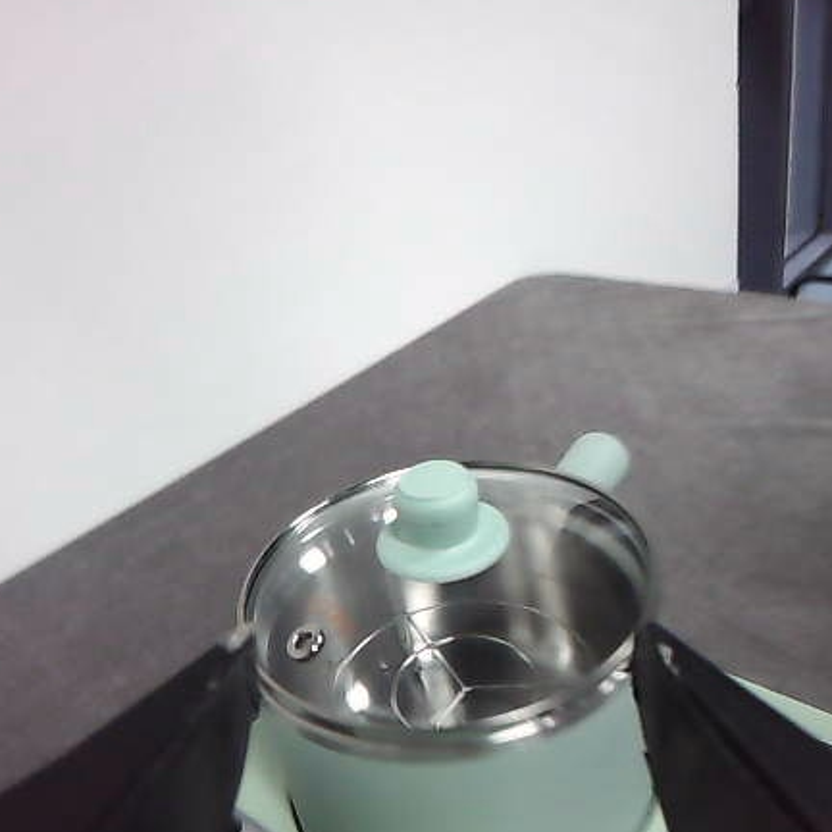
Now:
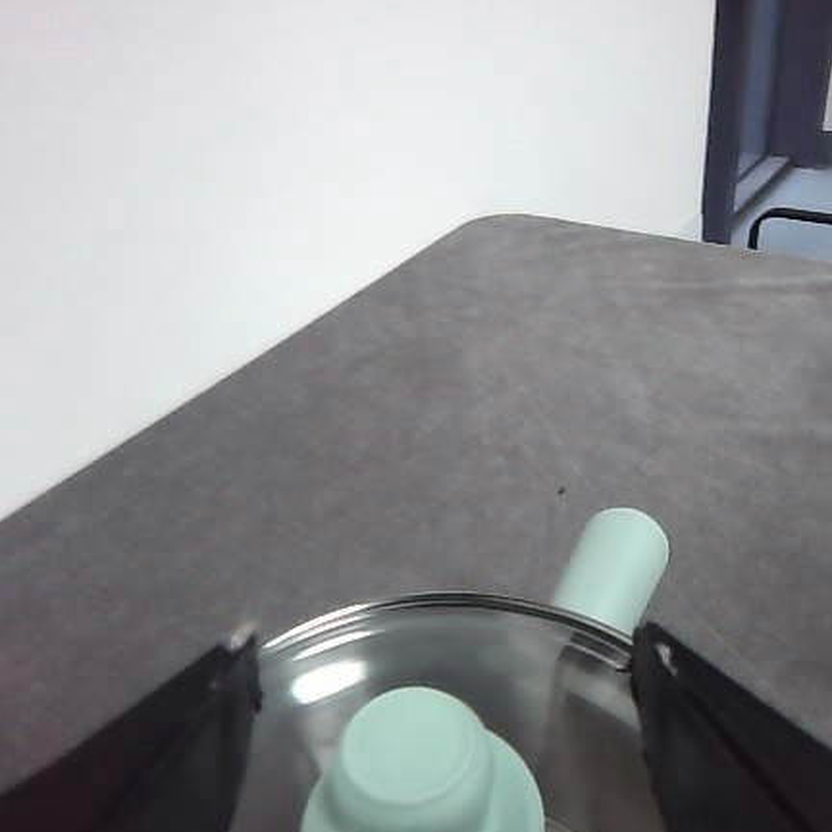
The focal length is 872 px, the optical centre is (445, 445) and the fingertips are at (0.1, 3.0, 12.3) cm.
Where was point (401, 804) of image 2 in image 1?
[428, 497]
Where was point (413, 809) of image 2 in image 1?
[434, 500]
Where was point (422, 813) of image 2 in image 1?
[439, 503]
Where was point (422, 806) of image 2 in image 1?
[439, 499]
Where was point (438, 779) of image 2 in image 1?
[448, 491]
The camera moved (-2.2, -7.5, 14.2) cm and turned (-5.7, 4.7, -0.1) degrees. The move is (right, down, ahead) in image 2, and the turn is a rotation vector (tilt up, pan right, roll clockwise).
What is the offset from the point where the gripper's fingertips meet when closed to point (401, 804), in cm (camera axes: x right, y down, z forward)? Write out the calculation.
Same point in image 1: (428, 497)
Lens distortion: small
Corrected for the turn = (428, 497) rotated by (5.7, -4.7, 0.1) degrees = (356, 410)
Disparity in y = 410 − 804 = -394 px
Pixels from centre = 410 − 445 = -35 px
Depth = (focal length × move down − pixels from centre × move ahead) ÷ disparity = (872 × (-7.5) − (-35) × 14.2) ÷ (-394) = (-6540 − (-497)) ÷ (-394) = -6043 ÷ (-394) = 15.3 cm
Right of the camera = (x − centre x) × depth ÷ focal length = (401 − 445) × 15.3 ÷ 872 = -0.8 cm
Down from the camera = (y − centre y) × depth ÷ focal length = (804 − 445) × 15.3 ÷ 872 = 6.3 cm
From the fingertips = (right, down, depth) − fingertips = (-0.8, 6.3, 15.3) − (0.1, 3.0, 12.3) = (-0.9, 3.3, 3.0) cm
Between the fingers? no
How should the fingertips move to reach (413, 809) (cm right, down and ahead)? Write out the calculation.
Same point in image 1: (434, 500)
Lens distortion: small
Corrected for the turn = (434, 500) rotated by (5.7, -4.7, 0.1) degrees = (362, 413)
Disparity in y = 413 − 809 = -396 px
Pixels from centre = 413 − 445 = -32 px
Depth = (focal length × move down − pixels from centre × move ahead) ÷ disparity = (872 × (-7.5) − (-32) × 14.2) ÷ (-396) = (-6540 − (-454.4)) ÷ (-396) = -6085.6 ÷ (-396) = 15.4 cm
Right of the camera = (x − centre x) × depth ÷ focal length = (413 − 445) × 15.4 ÷ 872 = -0.6 cm
Down from the camera = (y − centre y) × depth ÷ focal length = (809 − 445) × 15.4 ÷ 872 = 6.4 cm
From the fingertips = (right, down, depth) − fingertips = (-0.6, 6.4, 15.4) − (0.1, 3.0, 12.3) = (-0.7, 3.4, 3.1) cm
Between the fingers? no
